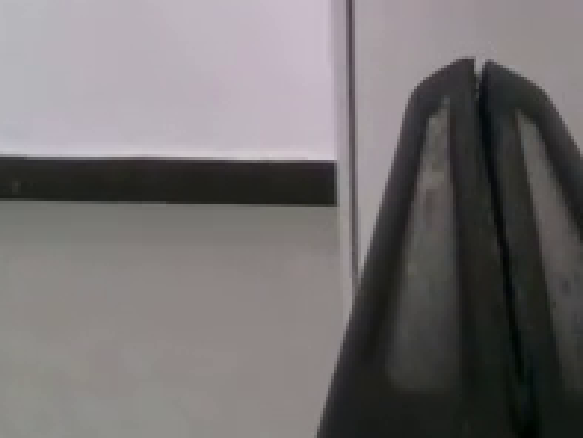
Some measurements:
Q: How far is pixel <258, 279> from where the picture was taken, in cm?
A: 105.1 centimetres.
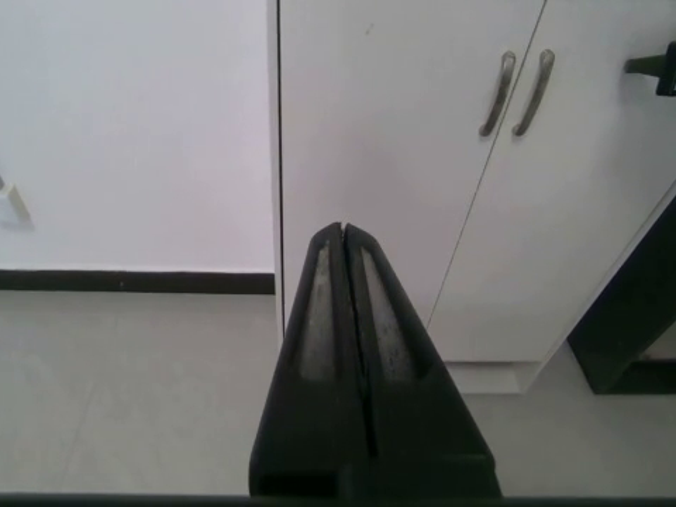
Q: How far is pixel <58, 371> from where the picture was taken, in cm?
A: 91.6 centimetres.
